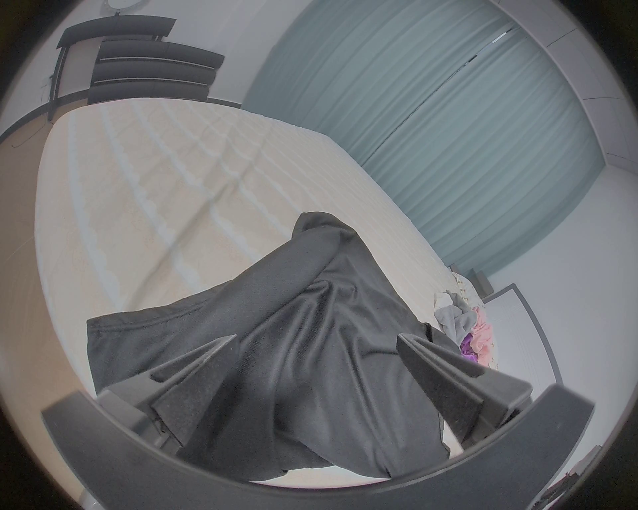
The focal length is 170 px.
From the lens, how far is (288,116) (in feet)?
4.70

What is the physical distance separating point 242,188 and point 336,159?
70.0cm

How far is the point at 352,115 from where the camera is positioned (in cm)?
123.0

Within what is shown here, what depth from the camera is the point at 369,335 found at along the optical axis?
23.3 cm

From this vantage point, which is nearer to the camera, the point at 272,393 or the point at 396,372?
the point at 272,393

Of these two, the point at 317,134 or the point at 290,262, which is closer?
the point at 290,262

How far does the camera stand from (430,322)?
42.4cm

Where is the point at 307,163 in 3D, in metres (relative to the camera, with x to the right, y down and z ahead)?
(-0.034, -0.287, 0.501)

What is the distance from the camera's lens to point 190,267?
151mm

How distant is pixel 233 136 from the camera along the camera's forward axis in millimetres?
333

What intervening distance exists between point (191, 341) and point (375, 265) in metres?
0.33

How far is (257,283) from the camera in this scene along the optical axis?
0.17m

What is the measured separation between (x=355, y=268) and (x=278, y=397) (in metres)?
0.23

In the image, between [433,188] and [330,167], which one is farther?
[433,188]

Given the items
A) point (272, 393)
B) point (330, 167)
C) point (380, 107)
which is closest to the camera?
point (272, 393)

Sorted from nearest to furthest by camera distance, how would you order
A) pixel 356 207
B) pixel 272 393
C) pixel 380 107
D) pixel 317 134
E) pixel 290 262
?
1. pixel 272 393
2. pixel 290 262
3. pixel 356 207
4. pixel 317 134
5. pixel 380 107

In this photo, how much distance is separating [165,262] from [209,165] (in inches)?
7.28

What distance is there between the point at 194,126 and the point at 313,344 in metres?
0.47

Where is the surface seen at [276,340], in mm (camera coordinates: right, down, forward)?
(-42, 85, 158)

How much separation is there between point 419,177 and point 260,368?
1.64 metres

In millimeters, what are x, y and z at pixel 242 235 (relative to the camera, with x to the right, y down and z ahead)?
(-99, -26, 213)

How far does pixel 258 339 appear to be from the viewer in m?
0.15

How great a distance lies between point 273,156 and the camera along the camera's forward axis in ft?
1.28
